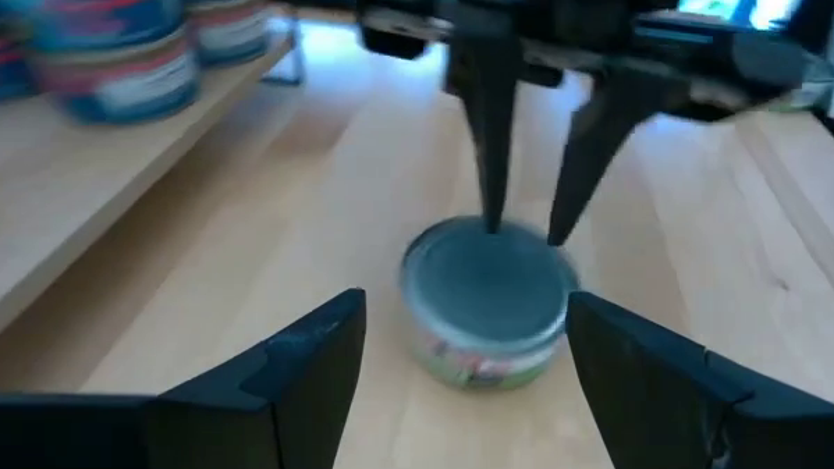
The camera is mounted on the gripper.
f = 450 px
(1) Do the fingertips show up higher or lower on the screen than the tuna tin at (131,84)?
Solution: lower
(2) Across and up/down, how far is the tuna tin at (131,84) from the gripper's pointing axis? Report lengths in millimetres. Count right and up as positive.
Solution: (-165, 50)
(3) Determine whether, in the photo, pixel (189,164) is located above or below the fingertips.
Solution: above
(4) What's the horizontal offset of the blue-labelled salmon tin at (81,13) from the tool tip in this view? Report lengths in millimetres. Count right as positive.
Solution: -172
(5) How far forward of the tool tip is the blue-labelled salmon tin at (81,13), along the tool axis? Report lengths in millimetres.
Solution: 134
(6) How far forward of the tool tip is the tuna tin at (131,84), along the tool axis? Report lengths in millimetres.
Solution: 149
